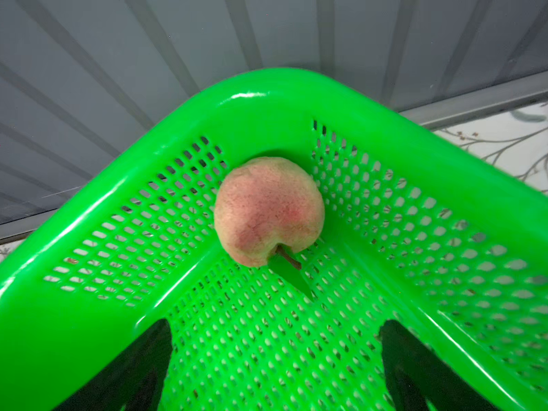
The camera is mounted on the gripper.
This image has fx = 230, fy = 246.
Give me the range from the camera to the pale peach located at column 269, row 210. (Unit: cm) roughly 13.0 centimetres
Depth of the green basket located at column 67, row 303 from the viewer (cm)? roughly 15.0 centimetres
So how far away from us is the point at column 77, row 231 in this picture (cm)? roughly 13.3 centimetres
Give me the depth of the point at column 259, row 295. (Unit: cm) roughly 17.6 centimetres
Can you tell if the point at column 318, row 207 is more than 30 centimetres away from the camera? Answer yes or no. no
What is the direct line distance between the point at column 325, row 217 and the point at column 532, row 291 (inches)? roughly 4.3 inches
